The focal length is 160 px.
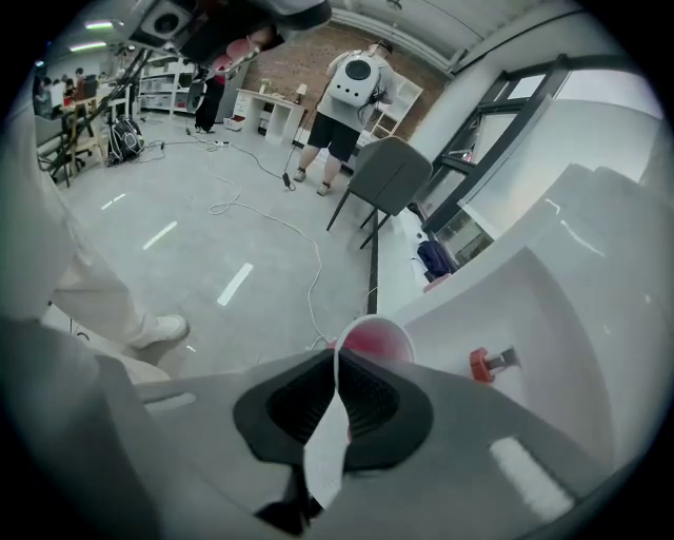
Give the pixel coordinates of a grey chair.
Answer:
[390,174]

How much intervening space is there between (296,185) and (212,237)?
1078 mm

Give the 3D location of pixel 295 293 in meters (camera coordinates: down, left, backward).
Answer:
(0.125, 0.214, -0.816)

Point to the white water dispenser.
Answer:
(547,307)

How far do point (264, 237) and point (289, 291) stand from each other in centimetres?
39.2

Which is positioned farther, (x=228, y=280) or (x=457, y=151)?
(x=457, y=151)

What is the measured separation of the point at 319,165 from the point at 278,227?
183.4 cm

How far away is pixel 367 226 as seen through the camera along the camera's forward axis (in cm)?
165.2

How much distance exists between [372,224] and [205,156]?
6.412ft

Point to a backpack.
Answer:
(353, 95)

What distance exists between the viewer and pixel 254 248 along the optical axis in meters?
0.852

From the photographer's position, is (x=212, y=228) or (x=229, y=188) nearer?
(x=212, y=228)

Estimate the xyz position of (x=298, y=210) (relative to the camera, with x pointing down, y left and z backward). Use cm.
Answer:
(-49.6, 31.4, -126.4)

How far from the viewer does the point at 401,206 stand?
940 millimetres

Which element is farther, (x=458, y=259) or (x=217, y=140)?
(x=217, y=140)

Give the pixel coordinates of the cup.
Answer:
(374, 343)

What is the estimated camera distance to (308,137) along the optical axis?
243.2 centimetres

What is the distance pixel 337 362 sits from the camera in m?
0.099

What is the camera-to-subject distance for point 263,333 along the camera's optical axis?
2.049 feet

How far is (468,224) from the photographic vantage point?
3.148 feet

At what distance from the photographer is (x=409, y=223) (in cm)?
119.9
